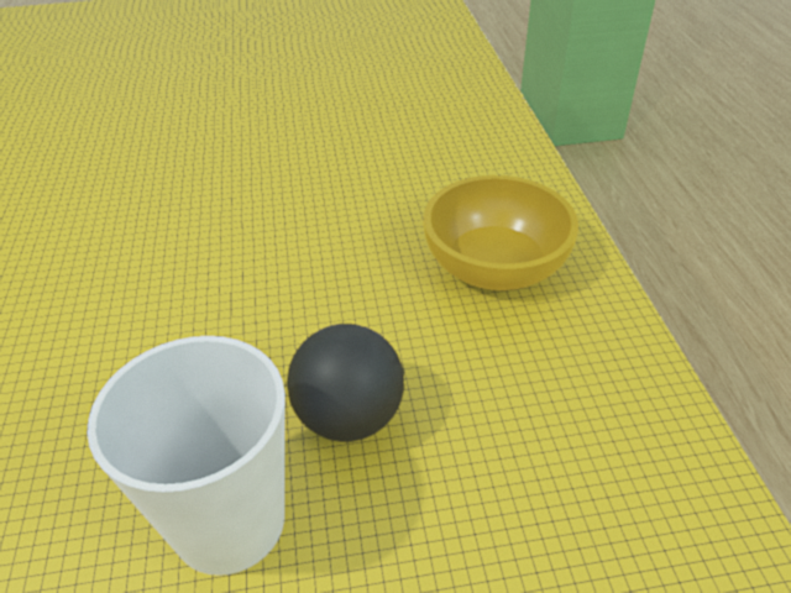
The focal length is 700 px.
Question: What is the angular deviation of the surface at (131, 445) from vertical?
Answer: ~8°

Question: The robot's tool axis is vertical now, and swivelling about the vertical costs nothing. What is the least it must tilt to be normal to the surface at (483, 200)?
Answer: ~66°

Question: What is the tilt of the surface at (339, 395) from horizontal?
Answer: ~52°

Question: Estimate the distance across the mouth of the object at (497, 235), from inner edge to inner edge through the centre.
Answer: ~0.098 m

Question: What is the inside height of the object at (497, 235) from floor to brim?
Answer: ~0.033 m

